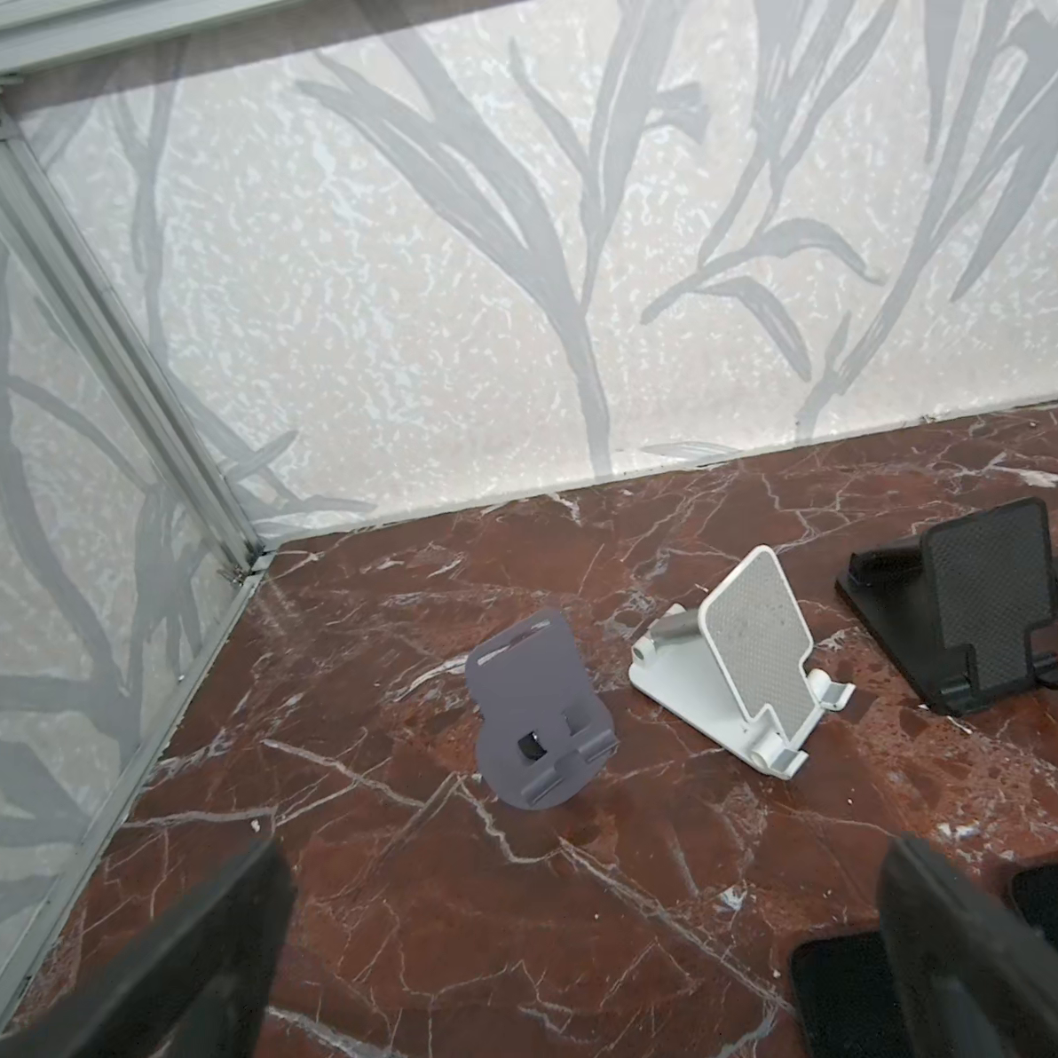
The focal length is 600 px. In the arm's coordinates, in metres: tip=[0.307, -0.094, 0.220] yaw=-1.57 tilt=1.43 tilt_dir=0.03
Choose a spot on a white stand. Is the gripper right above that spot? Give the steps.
White stand: at (757, 693)
Going straight down, the gripper lands: below the picture
Offset right in the picture ≈ 0.066 m
Offset up in the picture ≈ 0.161 m
Picture right, in the arm's axes = (cos(yaw), sin(yaw)) = (cos(-1.57), sin(-1.57)) = (0.001, -1.000)
Picture up, in the arm's axes = (-sin(yaw), cos(yaw)) = (1.000, 0.001)
Move = offset right · picture right + offset up · picture up = 0.066 · (0.001, -1.000) + 0.161 · (1.000, 0.001) = (0.161, -0.066) m
Goal = tip + move = (0.307, -0.094) + (0.161, -0.066) = (0.468, -0.160) m
Distance to move = √(0.161² + (-0.066)²) = 0.174 m
Lined up (within 0.02 m)? 0.174 ≥ 0.02, so no
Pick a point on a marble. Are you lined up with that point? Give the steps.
Marble: at (597, 929)
Going straight down, the gripper lands: below the picture
Offset right in the picture ≈ -0.029 m
Offset up in the picture ≈ 0.085 m
Picture right, in the arm's axes = (cos(yaw), sin(yaw)) = (cos(-1.57), sin(-1.57)) = (0.001, -1.000)
Picture up, in the arm's axes = (-sin(yaw), cos(yaw)) = (1.000, 0.001)
Move = offset right · picture right + offset up · picture up = -0.029 · (0.001, -1.000) + 0.085 · (1.000, 0.001) = (0.085, 0.029) m
Goal = tip + move = (0.307, -0.094) + (0.085, 0.029) = (0.392, -0.065) m
Distance to move = √(0.085² + 0.029²) = 0.090 m
Lined up (within 0.02 m)? 0.090 ≥ 0.02, so no
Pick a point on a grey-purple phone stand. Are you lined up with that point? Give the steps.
Grey-purple phone stand: at (549, 741)
Going straight down, the gripper lands: below the picture
Offset right in the picture ≈ -0.046 m
Offset up in the picture ≈ 0.155 m
Picture right, in the arm's axes = (cos(yaw), sin(yaw)) = (cos(-1.57), sin(-1.57)) = (0.001, -1.000)
Picture up, in the arm's axes = (-sin(yaw), cos(yaw)) = (1.000, 0.001)
Move = offset right · picture right + offset up · picture up = -0.046 · (0.001, -1.000) + 0.155 · (1.000, 0.001) = (0.155, 0.046) m
Goal = tip + move = (0.307, -0.094) + (0.155, 0.046) = (0.462, -0.048) m
Distance to move = √(0.155² + 0.046²) = 0.162 m
Lined up (within 0.02 m)? 0.162 ≥ 0.02, so no
